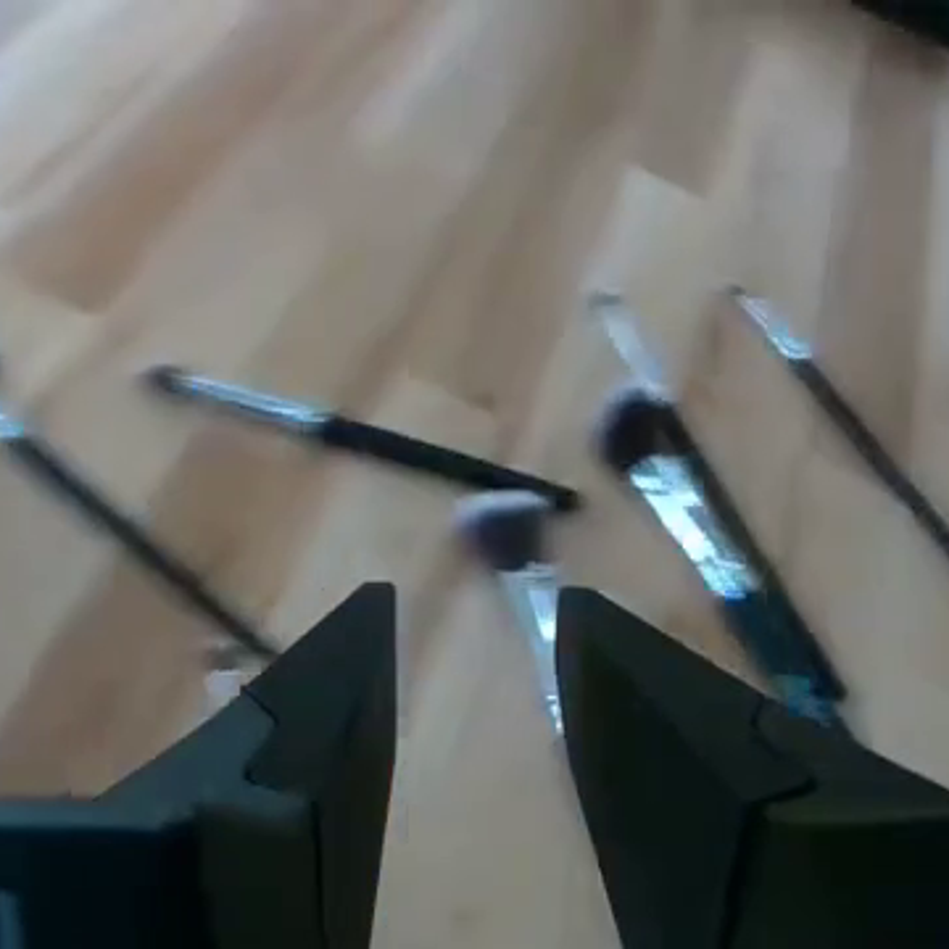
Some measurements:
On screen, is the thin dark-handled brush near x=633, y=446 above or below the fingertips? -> Above
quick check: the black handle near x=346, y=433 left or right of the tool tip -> Left
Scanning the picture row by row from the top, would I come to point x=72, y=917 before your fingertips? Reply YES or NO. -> NO
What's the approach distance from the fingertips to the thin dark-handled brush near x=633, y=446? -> Around 15.9 cm
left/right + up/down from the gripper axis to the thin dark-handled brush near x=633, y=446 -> Right: 5.8 cm / down: 2.5 cm
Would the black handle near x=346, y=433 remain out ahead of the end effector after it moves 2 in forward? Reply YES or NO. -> YES
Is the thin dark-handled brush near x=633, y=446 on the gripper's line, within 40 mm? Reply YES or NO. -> NO
